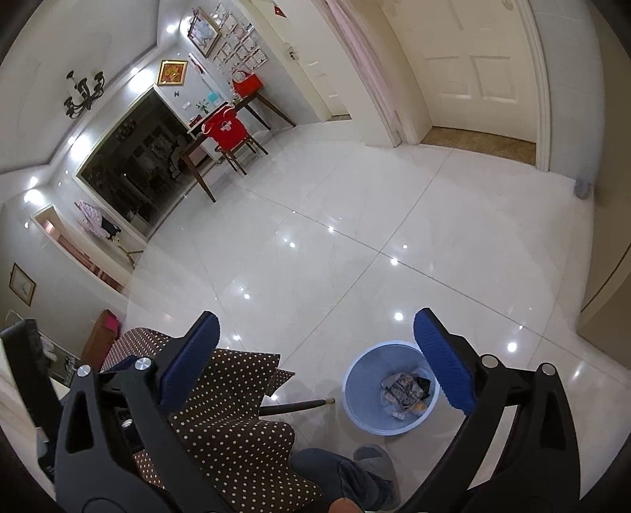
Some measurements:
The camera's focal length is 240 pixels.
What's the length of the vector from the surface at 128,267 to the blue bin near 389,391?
approx. 4499 mm
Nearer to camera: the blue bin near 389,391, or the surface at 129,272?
the blue bin near 389,391
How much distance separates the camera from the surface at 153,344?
approx. 300 mm
